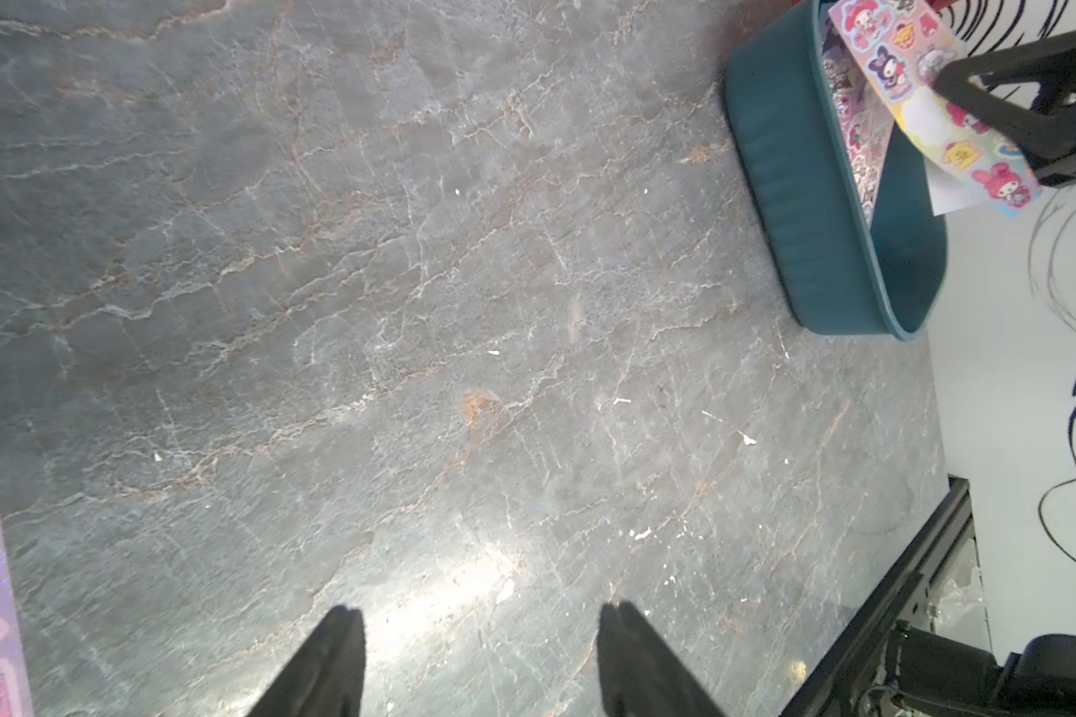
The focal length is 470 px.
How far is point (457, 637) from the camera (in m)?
0.207
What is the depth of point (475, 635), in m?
0.211
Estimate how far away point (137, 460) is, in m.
0.149
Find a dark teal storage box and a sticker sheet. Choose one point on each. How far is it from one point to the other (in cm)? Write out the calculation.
Dark teal storage box: at (861, 276), depth ≈ 32.1 cm
Sticker sheet: at (899, 39), depth ≈ 30.9 cm
Offset in the image plane ≈ 14.5 cm
Depth offset = 32.1 - 30.9 = 1.2 cm
Straight-line distance = √(offset in the image plane² + depth offset²) = √(14.5² + 1.2²) = 14.5 cm
